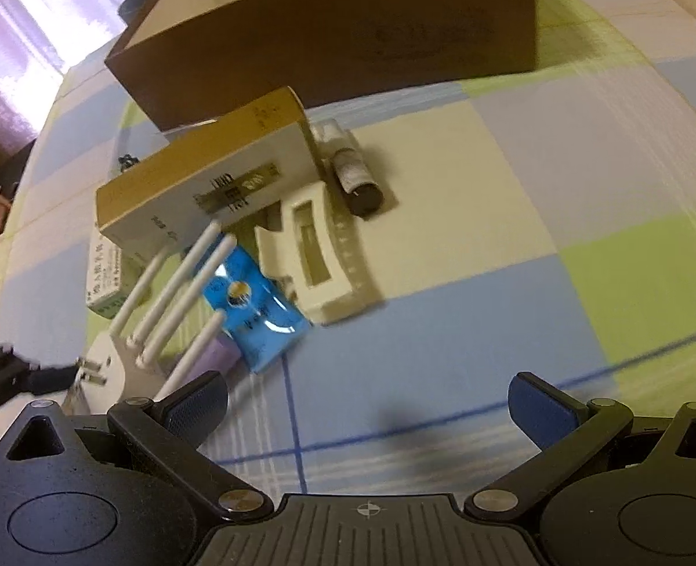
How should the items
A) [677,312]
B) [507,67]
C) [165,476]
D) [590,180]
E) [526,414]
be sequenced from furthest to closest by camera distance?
[507,67], [590,180], [677,312], [526,414], [165,476]

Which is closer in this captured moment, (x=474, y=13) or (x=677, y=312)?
(x=677, y=312)

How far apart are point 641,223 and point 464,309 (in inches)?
4.84

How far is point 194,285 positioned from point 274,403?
8.3 centimetres

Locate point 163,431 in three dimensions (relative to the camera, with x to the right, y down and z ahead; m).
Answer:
(-0.037, 0.030, 0.077)

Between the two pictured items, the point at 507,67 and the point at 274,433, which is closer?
the point at 274,433

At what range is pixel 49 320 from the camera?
1.071ft

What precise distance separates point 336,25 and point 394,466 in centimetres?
28.1

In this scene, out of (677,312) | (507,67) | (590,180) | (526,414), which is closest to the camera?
(526,414)

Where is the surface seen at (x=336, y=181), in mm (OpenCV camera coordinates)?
(-8, -67, 280)

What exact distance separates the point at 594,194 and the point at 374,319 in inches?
6.12

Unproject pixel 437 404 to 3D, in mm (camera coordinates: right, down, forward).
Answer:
(45, 61, 209)

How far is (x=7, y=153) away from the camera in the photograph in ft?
4.97

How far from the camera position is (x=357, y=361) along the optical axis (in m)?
0.23

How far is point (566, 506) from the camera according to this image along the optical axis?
0.171 ft

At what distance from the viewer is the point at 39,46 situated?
3.823 ft

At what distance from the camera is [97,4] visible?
1.16 metres

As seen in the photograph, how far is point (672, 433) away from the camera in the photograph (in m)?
0.06

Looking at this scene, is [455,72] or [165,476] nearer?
[165,476]

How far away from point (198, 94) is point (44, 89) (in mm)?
1647

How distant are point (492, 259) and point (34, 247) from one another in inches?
17.81

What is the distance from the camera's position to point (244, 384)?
0.25 m

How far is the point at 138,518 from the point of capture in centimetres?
5.0
